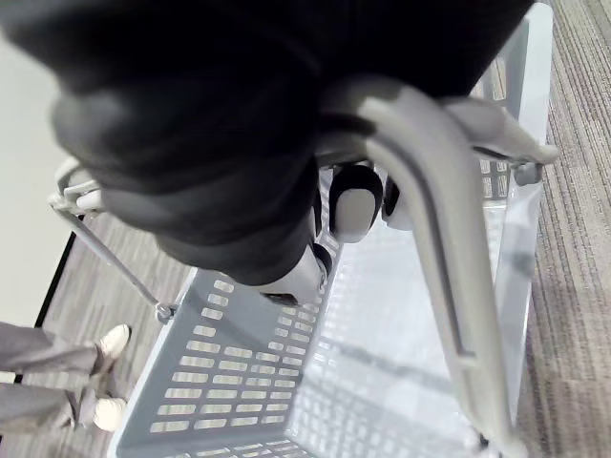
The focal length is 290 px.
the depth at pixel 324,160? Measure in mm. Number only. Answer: 68
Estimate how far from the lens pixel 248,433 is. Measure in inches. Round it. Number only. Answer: 13
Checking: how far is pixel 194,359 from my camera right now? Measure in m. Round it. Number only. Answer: 0.28
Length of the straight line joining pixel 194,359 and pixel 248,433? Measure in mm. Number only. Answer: 126
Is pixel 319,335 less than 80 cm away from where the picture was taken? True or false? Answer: True.
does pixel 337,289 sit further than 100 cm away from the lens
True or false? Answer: False.
